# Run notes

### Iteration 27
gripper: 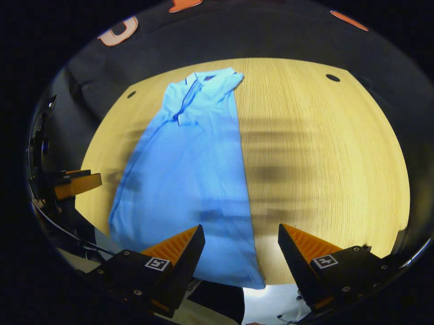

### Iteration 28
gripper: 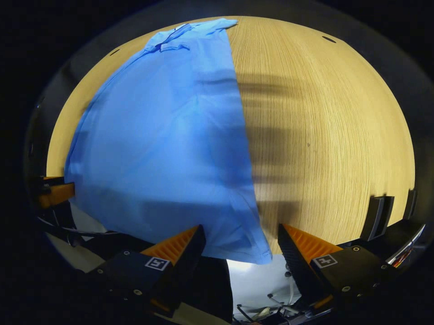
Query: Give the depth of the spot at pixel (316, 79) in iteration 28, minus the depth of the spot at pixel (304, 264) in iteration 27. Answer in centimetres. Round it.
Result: 8cm

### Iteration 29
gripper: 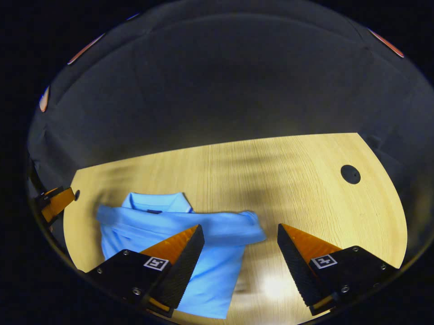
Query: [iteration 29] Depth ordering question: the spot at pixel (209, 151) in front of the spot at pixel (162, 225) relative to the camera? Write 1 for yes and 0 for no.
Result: 0
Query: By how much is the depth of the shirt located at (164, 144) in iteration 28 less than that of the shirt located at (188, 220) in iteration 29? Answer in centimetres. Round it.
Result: 7cm
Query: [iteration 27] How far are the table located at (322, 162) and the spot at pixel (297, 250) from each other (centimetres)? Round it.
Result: 19cm
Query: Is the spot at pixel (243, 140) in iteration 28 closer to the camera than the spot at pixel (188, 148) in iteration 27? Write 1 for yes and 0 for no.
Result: 1
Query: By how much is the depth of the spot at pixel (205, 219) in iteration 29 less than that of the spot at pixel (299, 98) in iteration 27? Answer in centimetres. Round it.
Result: 5cm
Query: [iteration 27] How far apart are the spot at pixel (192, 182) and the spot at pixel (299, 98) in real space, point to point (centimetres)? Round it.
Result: 32cm
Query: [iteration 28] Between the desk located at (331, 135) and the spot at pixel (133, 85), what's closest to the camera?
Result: the desk located at (331, 135)
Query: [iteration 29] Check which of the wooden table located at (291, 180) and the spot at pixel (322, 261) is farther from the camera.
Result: the wooden table located at (291, 180)
